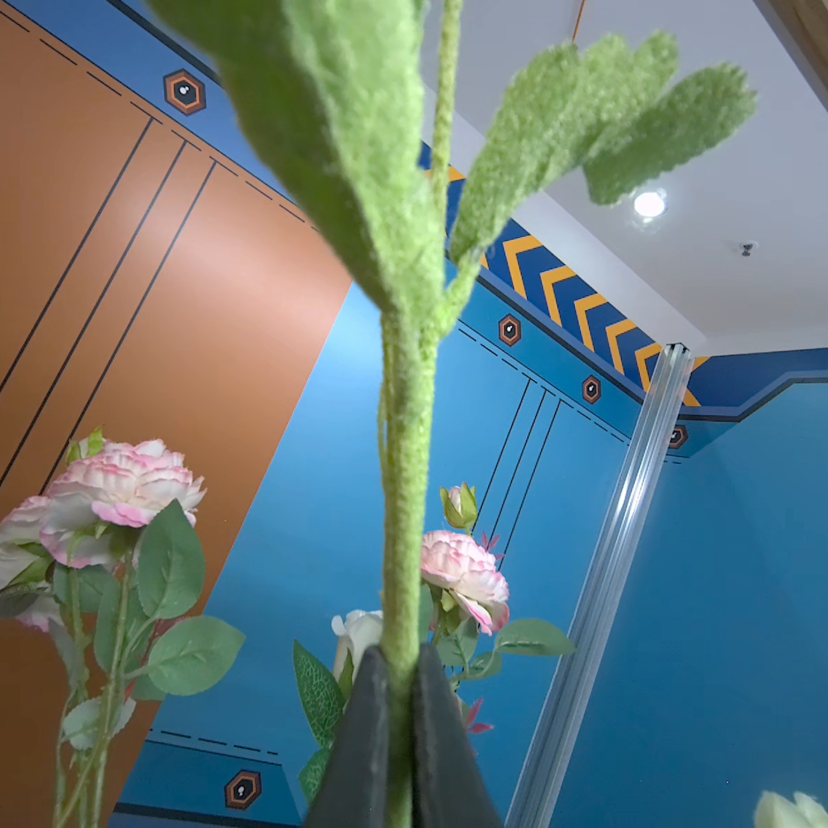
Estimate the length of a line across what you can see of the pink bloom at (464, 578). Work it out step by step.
Actual size ≈ 3.4 cm
Edge pixels: (451, 594), (489, 552)
Size in pixels = √((489 - 451)² + (594 - 552)²) = 57 px
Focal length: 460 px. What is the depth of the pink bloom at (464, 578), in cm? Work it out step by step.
Depth = focal length × actual size / size in pixels = 460 × 3.4 / 57 = 27.4 cm
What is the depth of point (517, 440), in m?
0.741
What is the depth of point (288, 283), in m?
0.585
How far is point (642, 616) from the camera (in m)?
0.736
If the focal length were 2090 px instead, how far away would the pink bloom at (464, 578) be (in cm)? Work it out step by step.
Depth = focal length × actual size / size in pixels = 2090 × 3.4 / 57 = 124.7 cm
